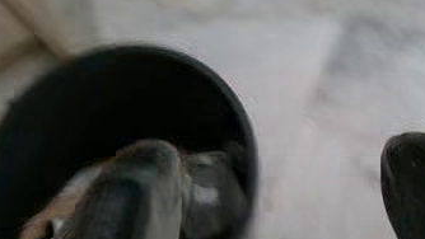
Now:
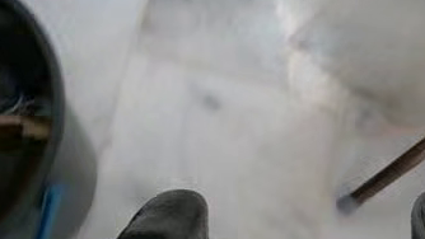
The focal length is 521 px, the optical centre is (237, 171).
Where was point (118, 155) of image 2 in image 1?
[278, 217]
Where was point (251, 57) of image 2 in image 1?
hidden
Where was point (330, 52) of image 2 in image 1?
out of view
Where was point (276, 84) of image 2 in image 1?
out of view
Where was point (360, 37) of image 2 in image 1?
out of view
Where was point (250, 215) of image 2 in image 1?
out of view
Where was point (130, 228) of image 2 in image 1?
on the gripper
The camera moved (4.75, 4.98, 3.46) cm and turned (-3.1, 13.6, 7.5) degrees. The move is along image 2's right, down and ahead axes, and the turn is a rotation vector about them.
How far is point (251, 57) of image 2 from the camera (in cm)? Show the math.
Same point in image 1: hidden, so can't triangulate
Depth: about 73.2 cm
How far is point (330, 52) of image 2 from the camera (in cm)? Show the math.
Same point in image 1: out of view, so can't triangulate
Depth: about 74.2 cm
